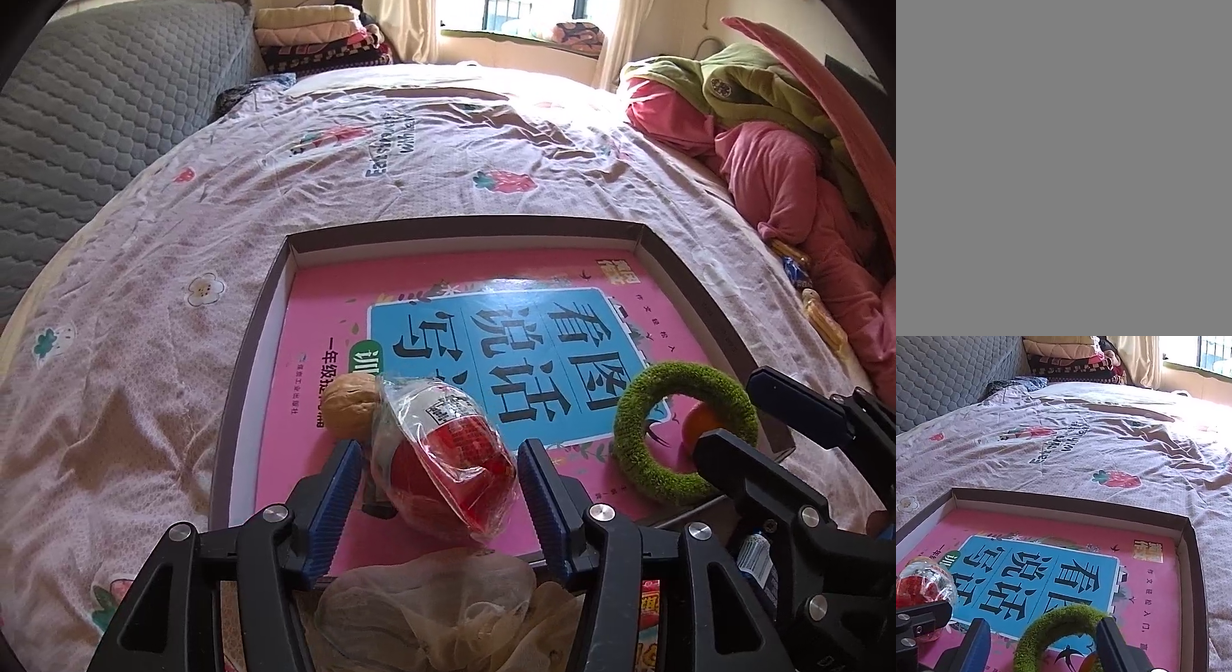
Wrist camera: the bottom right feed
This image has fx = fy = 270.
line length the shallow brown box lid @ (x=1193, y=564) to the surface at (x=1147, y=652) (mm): 95
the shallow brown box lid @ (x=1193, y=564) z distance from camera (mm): 221
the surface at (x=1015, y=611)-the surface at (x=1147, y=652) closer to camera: surface at (x=1147, y=652)
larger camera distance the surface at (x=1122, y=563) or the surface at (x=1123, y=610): surface at (x=1122, y=563)
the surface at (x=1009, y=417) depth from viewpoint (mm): 723
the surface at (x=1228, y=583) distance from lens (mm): 227
